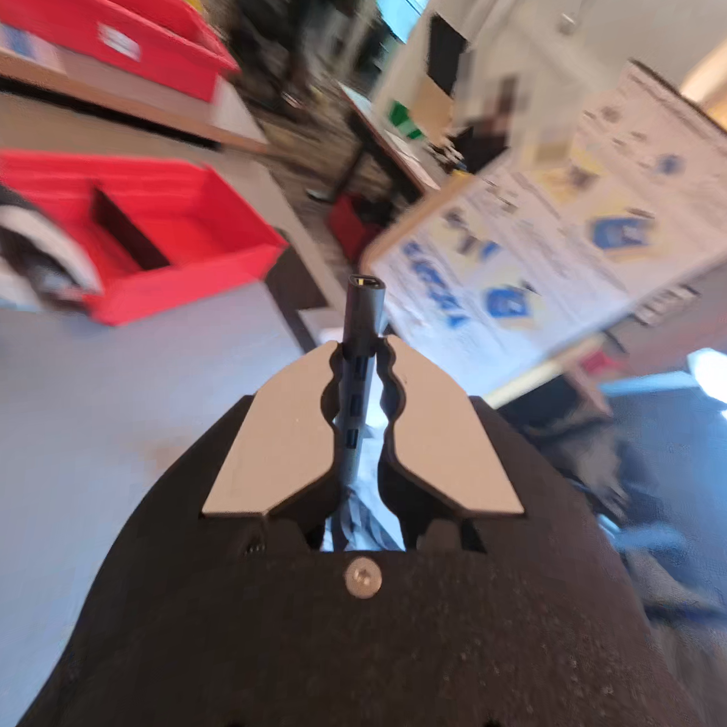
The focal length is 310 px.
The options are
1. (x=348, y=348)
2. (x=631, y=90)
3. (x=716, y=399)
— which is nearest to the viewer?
(x=348, y=348)

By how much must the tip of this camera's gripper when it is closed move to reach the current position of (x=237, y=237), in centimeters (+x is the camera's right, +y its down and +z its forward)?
(-24.0, -23.2, 43.9)

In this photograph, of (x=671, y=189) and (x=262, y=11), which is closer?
(x=671, y=189)

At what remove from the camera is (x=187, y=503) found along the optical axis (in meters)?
0.064

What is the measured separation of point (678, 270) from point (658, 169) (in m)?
0.135

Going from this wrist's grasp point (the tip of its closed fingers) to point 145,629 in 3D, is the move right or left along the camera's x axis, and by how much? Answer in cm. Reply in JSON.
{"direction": "left", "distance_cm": 3.1}

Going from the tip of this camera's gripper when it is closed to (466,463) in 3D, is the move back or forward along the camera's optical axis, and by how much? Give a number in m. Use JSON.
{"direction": "back", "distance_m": 0.071}

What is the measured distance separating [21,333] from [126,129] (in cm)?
54.8

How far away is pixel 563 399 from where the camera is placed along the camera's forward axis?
1.841m

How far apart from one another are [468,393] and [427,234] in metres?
0.264

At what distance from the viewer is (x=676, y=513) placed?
0.770 ft

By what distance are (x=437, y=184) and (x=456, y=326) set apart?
1764mm

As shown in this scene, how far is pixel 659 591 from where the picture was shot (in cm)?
210.5

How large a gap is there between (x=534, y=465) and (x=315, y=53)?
433.4cm

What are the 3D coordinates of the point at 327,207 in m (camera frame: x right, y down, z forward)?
(-0.296, -1.294, 2.527)

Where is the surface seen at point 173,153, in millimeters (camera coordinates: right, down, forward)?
(-424, -469, 682)

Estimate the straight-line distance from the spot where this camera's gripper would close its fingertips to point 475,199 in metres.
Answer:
0.441

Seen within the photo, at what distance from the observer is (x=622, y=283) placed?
1.271 ft

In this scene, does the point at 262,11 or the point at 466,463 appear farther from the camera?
the point at 262,11

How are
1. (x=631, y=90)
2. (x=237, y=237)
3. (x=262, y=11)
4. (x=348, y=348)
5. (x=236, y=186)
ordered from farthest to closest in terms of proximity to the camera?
(x=262, y=11)
(x=236, y=186)
(x=237, y=237)
(x=631, y=90)
(x=348, y=348)

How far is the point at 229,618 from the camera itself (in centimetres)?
4.5

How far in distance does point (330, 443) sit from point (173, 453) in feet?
1.247

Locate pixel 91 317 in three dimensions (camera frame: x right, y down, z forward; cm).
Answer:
(-36.2, -6.1, 40.5)

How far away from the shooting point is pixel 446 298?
479mm

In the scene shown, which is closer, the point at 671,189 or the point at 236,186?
the point at 671,189

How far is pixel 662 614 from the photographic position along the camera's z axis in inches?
62.99

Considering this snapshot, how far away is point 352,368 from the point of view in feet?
0.439
